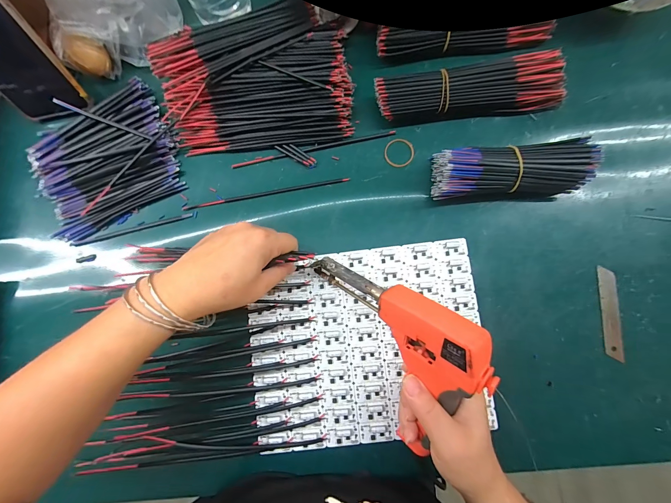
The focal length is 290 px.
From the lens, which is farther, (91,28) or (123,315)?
(91,28)

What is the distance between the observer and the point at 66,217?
1.106 feet

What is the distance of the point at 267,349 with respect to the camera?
31.5 cm

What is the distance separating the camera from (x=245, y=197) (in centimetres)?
34.1

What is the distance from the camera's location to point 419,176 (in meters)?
0.331

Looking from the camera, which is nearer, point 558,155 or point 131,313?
point 131,313

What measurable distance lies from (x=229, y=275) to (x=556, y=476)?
132.8cm

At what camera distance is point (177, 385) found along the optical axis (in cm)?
30.4

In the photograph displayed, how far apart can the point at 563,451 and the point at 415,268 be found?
0.229 metres

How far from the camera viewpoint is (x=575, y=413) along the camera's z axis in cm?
29.9

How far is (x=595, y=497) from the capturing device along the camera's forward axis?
3.243 ft

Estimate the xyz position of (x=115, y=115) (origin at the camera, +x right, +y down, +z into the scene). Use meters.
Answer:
(-0.252, -0.156, 0.337)

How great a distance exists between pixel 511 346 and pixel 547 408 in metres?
0.067

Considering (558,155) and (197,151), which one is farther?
(197,151)

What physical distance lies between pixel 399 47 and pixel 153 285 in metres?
0.347

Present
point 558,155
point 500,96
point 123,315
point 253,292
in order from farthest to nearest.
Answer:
point 500,96, point 558,155, point 253,292, point 123,315

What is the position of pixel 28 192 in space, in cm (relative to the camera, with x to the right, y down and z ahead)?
(-35.5, -6.8, 34.0)

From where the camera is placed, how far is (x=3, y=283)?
12.54 inches

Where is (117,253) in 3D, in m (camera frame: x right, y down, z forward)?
(-0.252, 0.002, 0.339)

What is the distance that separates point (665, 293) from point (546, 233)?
0.129m

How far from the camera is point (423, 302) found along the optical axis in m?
0.226

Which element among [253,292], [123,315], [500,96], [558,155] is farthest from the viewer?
[500,96]

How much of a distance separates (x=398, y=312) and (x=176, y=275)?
0.570 ft
